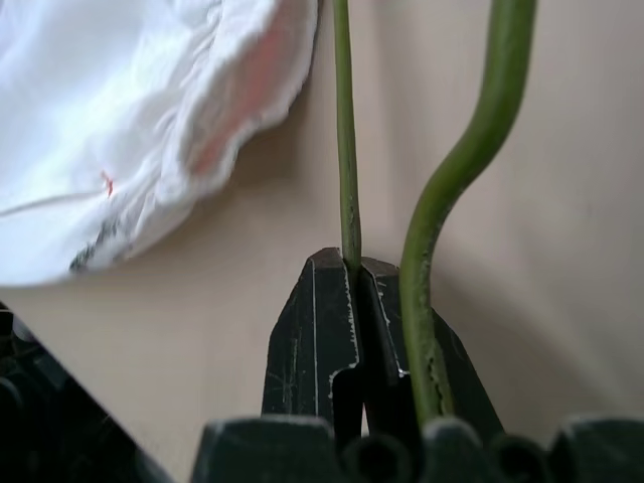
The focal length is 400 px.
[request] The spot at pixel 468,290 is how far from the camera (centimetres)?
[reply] It's roughly 10.1 cm from the lens.
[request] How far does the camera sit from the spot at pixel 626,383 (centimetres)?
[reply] I'd estimate 8.6 cm.
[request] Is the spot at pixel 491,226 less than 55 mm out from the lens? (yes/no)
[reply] no
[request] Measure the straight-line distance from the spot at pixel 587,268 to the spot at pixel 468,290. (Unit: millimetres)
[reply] Somewhere around 27 mm.
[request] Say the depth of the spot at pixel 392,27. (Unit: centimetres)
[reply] I'd estimate 11.4 cm.
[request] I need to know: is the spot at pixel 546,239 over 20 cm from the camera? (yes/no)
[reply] no
